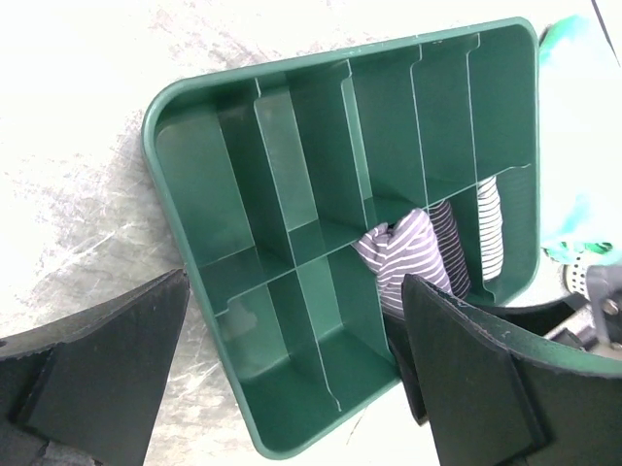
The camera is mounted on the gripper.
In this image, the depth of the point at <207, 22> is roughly 24.8 centimetres.
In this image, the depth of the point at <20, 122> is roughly 21.0 centimetres.
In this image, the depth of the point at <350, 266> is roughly 30.6 centimetres.
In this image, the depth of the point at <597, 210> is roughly 47.0 centimetres.
